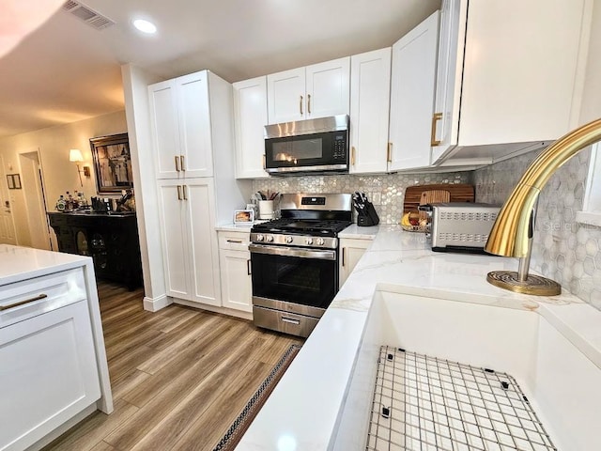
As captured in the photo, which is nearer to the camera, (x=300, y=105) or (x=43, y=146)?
(x=300, y=105)

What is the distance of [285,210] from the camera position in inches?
104

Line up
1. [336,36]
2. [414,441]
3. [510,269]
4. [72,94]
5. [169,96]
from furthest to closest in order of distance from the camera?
1. [72,94]
2. [169,96]
3. [336,36]
4. [510,269]
5. [414,441]

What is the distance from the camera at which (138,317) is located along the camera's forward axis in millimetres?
2500

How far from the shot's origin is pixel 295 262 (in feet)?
6.68

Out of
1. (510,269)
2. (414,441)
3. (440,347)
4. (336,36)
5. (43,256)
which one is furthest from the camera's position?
(336,36)

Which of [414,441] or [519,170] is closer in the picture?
[414,441]

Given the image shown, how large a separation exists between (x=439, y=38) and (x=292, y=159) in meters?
1.26

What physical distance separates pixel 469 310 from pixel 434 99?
1.34 metres

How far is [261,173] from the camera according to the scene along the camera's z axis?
8.00 ft

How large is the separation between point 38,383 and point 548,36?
235 cm

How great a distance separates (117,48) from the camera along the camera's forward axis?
2.05 meters

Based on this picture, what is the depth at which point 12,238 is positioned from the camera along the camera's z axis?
5.59 meters

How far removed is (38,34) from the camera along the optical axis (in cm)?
181

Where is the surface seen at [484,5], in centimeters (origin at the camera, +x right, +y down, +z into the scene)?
(61, -73, 85)

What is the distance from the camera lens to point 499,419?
0.54 metres

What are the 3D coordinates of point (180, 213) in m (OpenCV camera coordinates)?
(-1.17, -0.11, 2.49)

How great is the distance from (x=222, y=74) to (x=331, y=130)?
1337mm

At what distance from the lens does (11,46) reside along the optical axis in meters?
1.95

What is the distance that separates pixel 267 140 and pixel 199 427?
2090mm

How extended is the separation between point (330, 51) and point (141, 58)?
1634 millimetres

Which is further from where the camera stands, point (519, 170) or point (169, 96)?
point (169, 96)

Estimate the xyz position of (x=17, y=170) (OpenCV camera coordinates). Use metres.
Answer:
(-5.68, -1.10, 5.09)
